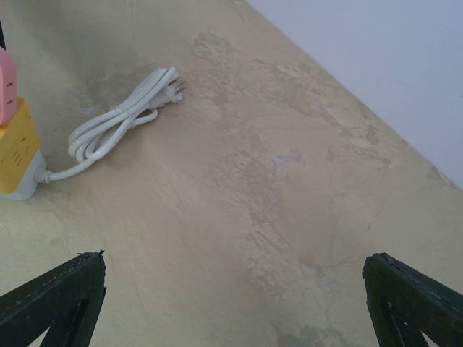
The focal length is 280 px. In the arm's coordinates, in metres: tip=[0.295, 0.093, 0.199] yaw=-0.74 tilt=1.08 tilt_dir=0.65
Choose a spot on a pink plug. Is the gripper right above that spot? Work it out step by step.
Pink plug: pixel (9, 105)
Where the gripper would land: (163, 326)
Offset right in the image ≈ -0.135 m
Offset up in the image ≈ 0.120 m
Image right, in the arm's axes = (cos(yaw), sin(yaw)) = (cos(-0.74), sin(-0.74)) = (0.738, -0.674)
Image up, in the arm's axes = (-sin(yaw), cos(yaw)) = (0.674, 0.738)
Move = offset right × image right + offset up × image up = -0.135 × (0.738, -0.674) + 0.120 × (0.674, 0.738) = (-0.019, 0.180) m
Target = tip + move = (0.295, 0.093) + (-0.019, 0.180) = (0.276, 0.273) m
Distance to move = √((-0.019)² + 0.180²) = 0.181 m
Lined up (within 0.02 m)? 0.181 ≥ 0.02, so no
